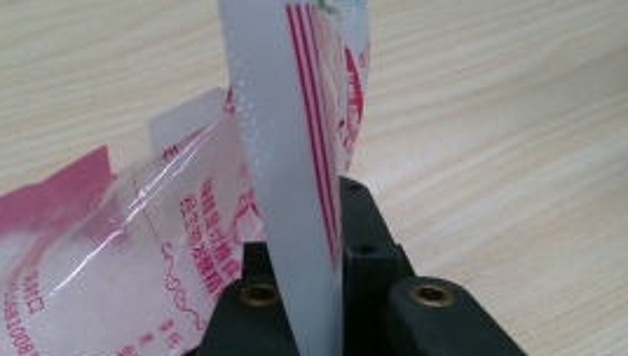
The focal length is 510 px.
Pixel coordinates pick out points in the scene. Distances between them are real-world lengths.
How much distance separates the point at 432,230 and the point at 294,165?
13.7 centimetres

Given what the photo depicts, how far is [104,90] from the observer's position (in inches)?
8.68

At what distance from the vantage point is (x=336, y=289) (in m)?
0.073

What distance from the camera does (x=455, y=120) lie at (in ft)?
0.756

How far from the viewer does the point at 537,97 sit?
247 millimetres

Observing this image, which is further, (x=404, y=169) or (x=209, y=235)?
(x=404, y=169)

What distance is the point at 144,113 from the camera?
21.4cm

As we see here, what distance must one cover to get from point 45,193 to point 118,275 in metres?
0.045

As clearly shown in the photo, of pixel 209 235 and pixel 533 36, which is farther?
pixel 533 36

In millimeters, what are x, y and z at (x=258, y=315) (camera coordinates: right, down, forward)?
(-8, 20, 73)

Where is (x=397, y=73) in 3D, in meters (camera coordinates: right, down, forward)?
(0.039, -0.049, 0.247)

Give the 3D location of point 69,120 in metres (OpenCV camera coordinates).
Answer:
(-0.102, -0.024, 0.207)

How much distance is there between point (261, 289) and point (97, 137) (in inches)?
5.91

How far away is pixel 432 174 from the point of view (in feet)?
0.687

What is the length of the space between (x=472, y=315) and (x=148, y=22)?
0.231 m

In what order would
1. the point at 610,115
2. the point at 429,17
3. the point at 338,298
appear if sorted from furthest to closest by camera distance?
the point at 429,17 → the point at 610,115 → the point at 338,298

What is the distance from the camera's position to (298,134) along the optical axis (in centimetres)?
6.4

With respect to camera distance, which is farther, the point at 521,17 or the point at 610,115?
the point at 521,17

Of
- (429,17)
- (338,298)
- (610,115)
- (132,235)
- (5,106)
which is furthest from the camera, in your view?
(429,17)

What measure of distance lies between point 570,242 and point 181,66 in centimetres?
17.9

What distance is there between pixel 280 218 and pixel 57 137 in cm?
17.0

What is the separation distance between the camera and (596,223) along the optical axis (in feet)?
0.663

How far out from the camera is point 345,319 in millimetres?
80
